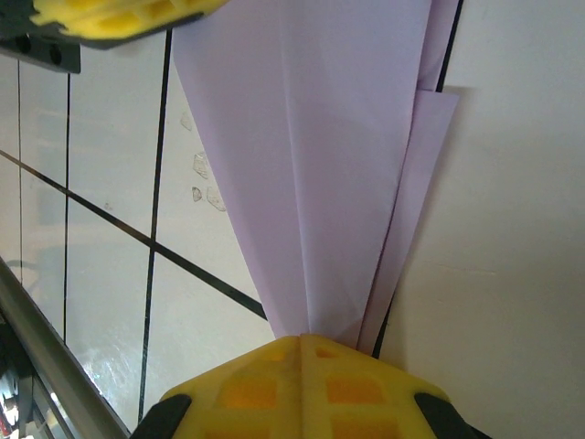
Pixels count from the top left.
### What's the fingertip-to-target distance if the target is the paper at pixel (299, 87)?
approximately 6.8 cm

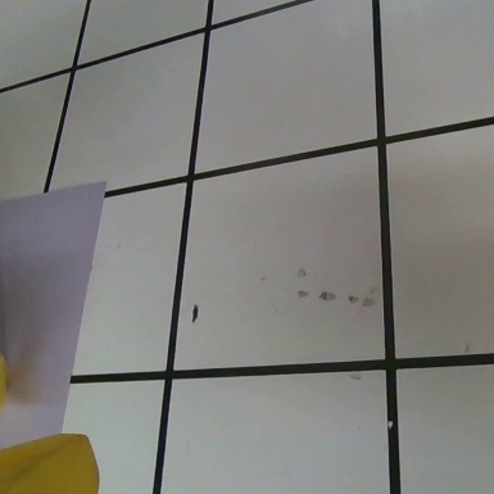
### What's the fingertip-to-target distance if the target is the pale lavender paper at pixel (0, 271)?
approximately 26.7 cm

